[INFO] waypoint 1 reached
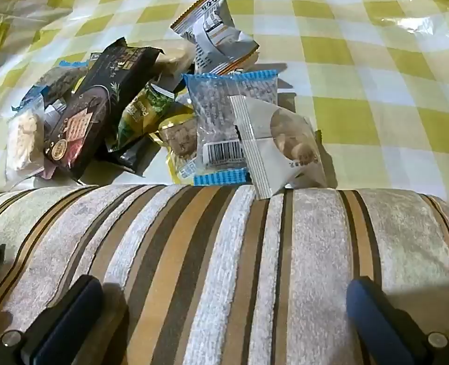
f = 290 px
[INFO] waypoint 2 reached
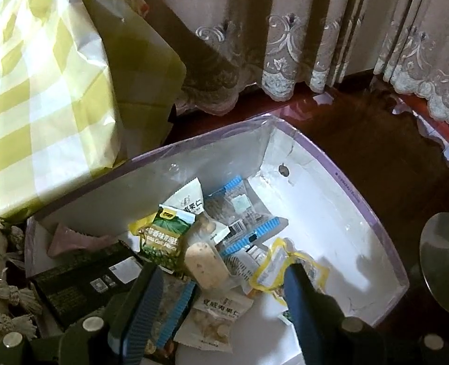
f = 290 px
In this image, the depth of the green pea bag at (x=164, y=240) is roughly 311 mm.
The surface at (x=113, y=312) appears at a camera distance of 79 mm.
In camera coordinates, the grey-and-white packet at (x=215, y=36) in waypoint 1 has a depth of 214 mm.
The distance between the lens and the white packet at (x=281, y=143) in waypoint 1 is 173 mm.
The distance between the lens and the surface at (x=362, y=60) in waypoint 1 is 279 mm.
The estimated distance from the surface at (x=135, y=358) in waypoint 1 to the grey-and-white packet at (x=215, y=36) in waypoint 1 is 224 mm.
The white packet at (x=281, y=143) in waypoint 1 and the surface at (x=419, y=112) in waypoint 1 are 182 mm apart.
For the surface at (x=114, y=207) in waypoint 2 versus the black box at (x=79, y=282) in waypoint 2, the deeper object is the surface at (x=114, y=207) in waypoint 2.
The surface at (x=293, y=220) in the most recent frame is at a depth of 370 mm.
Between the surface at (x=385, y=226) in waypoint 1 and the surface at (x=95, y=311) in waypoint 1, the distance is 143 mm.
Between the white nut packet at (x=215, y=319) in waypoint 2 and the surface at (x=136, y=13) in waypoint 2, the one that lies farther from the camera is the surface at (x=136, y=13) in waypoint 2.
